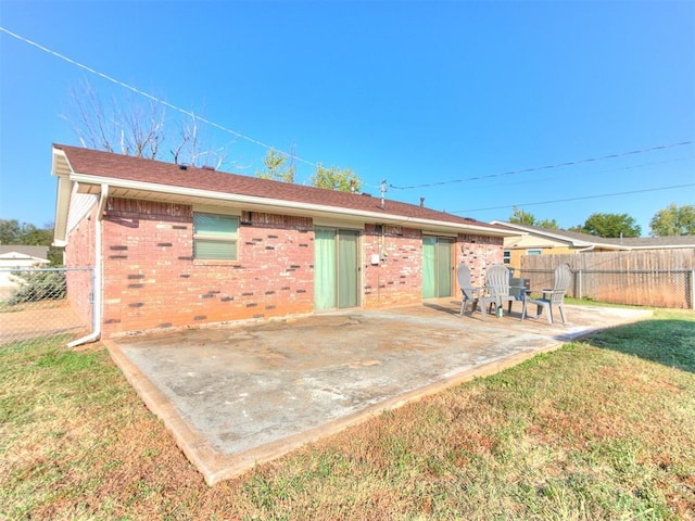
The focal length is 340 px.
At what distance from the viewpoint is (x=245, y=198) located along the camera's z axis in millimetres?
6371

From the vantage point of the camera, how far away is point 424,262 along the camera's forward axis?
10891mm

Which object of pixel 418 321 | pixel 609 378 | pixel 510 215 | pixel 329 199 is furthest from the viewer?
pixel 510 215

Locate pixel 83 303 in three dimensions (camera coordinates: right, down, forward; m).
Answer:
(-5.95, 0.97, 7.63)

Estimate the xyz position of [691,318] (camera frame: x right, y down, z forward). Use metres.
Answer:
(8.50, 1.44, 8.38)

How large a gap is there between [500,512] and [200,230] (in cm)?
626

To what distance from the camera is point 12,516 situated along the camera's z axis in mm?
1689

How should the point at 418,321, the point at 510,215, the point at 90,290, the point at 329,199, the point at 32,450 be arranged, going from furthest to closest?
the point at 510,215, the point at 329,199, the point at 418,321, the point at 90,290, the point at 32,450

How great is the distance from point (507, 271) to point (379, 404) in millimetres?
5942

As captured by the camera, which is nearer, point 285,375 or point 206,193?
point 285,375

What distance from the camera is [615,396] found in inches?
125

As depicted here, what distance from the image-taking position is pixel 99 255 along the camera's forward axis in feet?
17.9

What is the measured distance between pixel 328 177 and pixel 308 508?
2629 centimetres

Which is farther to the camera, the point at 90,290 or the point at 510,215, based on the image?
the point at 510,215

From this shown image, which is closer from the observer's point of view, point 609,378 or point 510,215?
point 609,378

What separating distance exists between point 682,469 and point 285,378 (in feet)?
10.2

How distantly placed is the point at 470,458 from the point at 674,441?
1.52 metres

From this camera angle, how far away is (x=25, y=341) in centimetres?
565

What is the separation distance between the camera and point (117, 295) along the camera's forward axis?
556 centimetres

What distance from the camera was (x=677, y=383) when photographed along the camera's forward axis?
3523mm

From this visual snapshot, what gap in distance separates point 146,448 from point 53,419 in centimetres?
109

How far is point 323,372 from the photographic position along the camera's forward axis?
12.4 feet

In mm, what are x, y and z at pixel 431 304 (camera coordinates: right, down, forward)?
(2587, 1352, 10414)
